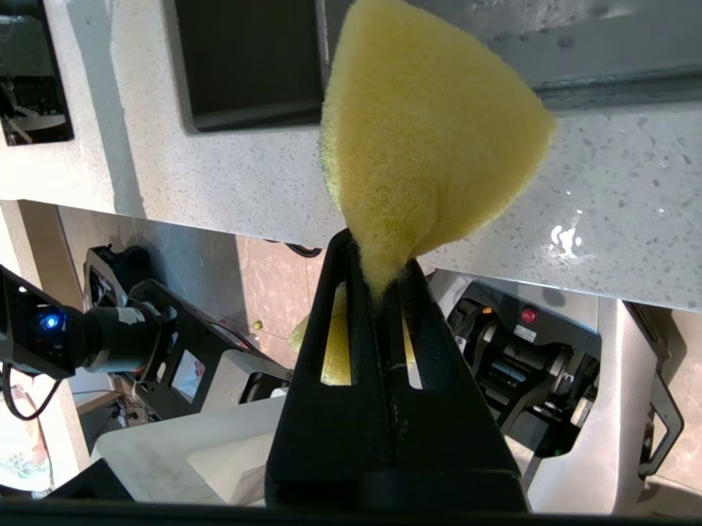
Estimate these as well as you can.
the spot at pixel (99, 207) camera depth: 677 mm
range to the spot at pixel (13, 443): 1378 mm
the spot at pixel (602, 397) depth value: 902 mm
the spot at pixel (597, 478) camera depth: 946 mm
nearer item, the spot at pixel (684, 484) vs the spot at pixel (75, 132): the spot at pixel (75, 132)
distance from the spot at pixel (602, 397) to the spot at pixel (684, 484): 423 mm
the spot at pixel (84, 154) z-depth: 658 mm
